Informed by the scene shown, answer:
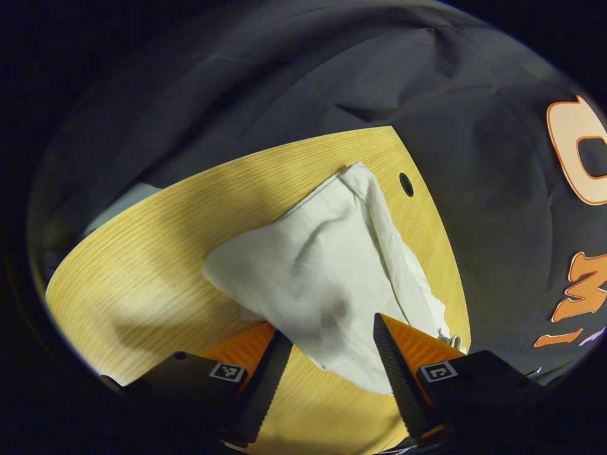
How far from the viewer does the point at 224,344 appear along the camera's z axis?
8.7 cm

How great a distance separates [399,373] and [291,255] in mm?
114

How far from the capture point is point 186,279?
105 mm

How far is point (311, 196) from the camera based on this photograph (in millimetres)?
186

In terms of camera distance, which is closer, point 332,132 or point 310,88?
point 310,88

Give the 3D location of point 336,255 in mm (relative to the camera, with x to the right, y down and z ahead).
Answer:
(29, 28, 175)

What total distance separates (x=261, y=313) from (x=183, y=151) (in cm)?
61.9

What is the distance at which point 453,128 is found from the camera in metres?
0.325

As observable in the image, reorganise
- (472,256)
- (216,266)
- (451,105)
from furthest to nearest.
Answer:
(472,256) > (451,105) > (216,266)

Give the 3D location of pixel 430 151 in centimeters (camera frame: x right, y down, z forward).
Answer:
(31.9, -22.9, 41.4)

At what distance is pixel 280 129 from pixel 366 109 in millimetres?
188

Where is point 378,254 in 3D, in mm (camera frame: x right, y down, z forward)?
(84, 35, 215)

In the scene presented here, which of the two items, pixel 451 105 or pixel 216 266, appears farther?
pixel 451 105

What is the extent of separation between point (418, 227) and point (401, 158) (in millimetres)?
190

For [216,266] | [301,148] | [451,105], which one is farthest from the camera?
[451,105]

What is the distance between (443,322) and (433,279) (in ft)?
0.423

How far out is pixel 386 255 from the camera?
215 mm

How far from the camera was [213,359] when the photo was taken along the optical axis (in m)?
0.070

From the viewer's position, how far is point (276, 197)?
6.52 inches

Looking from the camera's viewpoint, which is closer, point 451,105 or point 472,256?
point 451,105

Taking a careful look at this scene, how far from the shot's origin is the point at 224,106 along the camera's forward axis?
1.249 feet

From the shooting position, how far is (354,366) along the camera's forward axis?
0.462ft

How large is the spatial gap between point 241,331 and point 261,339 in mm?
23
